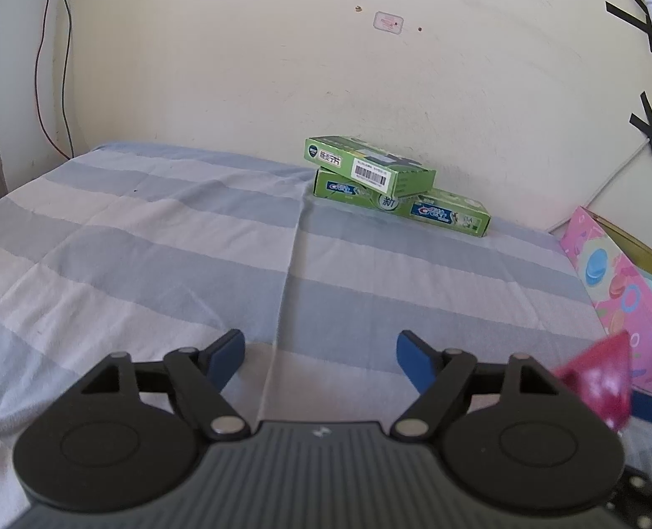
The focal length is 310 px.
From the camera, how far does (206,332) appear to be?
0.526ft

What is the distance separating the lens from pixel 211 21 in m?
0.298

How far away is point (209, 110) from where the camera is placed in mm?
374

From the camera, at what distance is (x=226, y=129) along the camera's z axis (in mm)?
388

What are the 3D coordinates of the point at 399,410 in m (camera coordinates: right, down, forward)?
(0.037, 0.073, 0.143)

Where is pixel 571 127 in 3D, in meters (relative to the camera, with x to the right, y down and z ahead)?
(0.354, -0.196, 0.314)

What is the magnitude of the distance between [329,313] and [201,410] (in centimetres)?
13.1

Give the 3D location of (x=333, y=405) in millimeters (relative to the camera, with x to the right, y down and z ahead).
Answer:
(4, 68, 140)

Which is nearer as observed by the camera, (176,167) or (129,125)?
(176,167)

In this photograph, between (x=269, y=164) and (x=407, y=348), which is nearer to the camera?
(x=407, y=348)

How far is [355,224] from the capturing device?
0.291 metres

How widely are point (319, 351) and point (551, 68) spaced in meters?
0.450

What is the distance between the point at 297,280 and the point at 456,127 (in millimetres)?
301

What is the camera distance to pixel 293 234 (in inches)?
10.06

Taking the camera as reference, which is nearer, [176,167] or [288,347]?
[288,347]

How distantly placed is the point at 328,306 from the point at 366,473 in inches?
5.92

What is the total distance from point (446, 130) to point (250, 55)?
270 millimetres

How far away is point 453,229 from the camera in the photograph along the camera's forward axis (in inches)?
12.95

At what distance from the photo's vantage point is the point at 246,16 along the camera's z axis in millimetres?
295

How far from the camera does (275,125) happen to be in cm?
38.1

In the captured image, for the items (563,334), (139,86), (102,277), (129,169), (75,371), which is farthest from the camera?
(139,86)

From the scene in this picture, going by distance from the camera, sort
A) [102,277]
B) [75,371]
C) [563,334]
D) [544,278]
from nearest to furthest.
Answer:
[75,371]
[102,277]
[563,334]
[544,278]

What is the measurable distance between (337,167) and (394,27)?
0.656 feet
